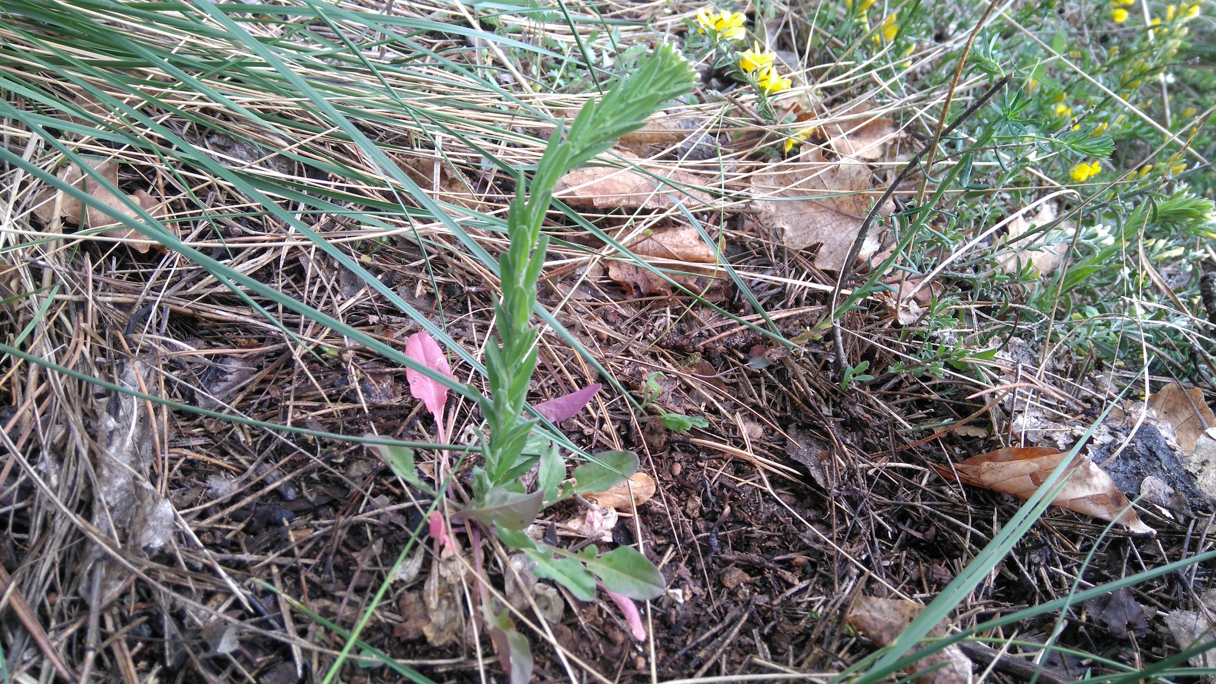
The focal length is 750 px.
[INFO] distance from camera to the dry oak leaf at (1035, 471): 11.5 in.
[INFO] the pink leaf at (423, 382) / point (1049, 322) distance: 11.1 in.
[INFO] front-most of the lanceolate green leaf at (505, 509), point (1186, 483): The lanceolate green leaf at (505, 509).
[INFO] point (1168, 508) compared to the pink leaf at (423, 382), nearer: The pink leaf at (423, 382).
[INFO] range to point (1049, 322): 13.6 in.
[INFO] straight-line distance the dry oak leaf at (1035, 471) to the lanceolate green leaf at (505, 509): 8.2 in.
